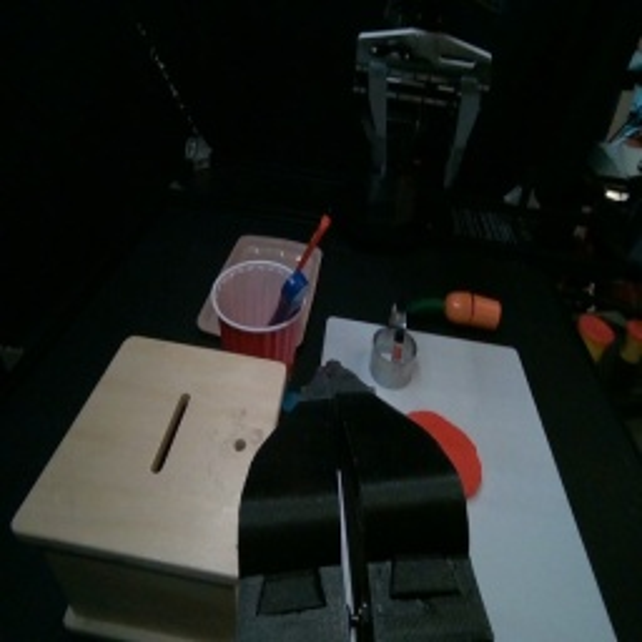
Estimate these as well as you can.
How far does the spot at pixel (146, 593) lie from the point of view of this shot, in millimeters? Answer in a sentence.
The spot at pixel (146, 593) appears at a camera distance of 248 millimeters.
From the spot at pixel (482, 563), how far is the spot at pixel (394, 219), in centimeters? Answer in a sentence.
The estimated distance from the spot at pixel (394, 219) to the spot at pixel (482, 563) is 43.7 centimeters.
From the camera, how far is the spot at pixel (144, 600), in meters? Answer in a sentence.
Along the camera's viewing axis, the spot at pixel (144, 600) is 0.255 meters out.
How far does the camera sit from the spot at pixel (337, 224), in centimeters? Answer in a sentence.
The distance from the camera to the spot at pixel (337, 224) is 73.3 centimeters.
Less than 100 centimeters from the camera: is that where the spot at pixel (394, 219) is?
Yes.
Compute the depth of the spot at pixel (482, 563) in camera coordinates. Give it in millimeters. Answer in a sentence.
Along the camera's viewing axis, the spot at pixel (482, 563) is 347 millimeters out.
